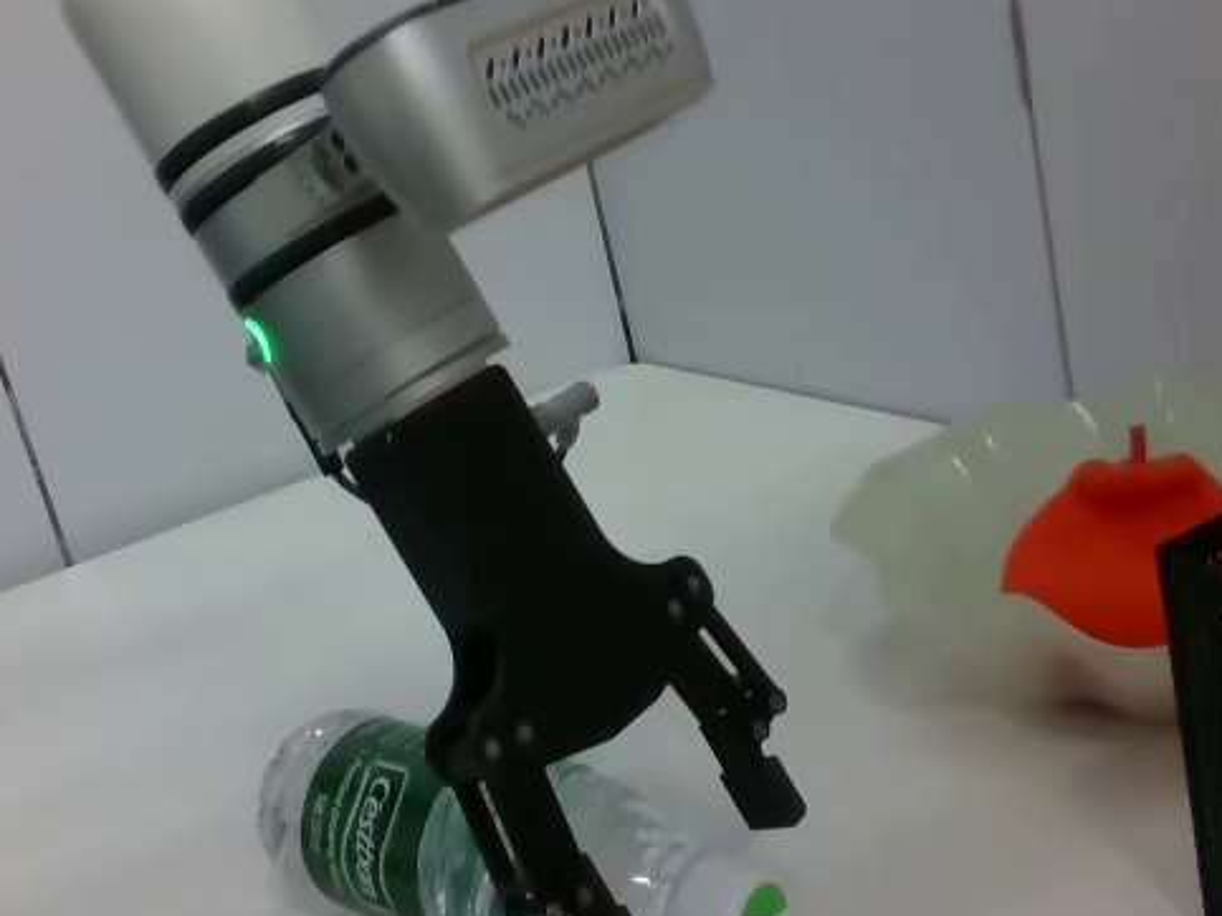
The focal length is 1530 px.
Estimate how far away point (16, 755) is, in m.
0.68
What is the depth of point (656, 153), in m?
0.96
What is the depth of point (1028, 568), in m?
0.51
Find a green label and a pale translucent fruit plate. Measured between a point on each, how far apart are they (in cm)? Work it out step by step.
Green label: pixel (373, 793), depth ≈ 45.6 cm
Pale translucent fruit plate: pixel (937, 514), depth ≈ 59.9 cm
Difference across the image ≈ 21.8 cm
Depth difference = 59.9 − 45.6 = 14.3 cm
Straight-line distance = √(difference across the image² + depth difference²) = √(21.8² + 14.3²) = 26.1 cm
